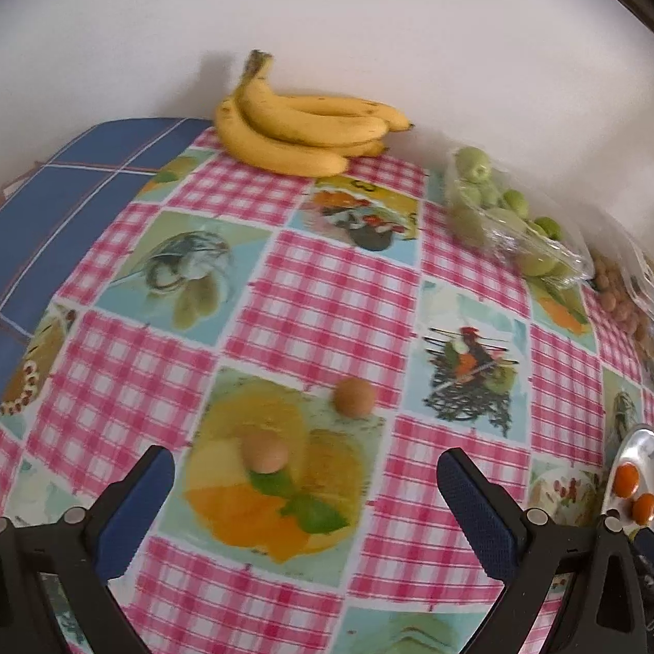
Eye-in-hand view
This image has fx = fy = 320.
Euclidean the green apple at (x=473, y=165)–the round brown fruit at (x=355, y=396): 27.6 cm
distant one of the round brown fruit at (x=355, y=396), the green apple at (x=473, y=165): The green apple
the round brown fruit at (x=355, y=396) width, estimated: 2.6 cm
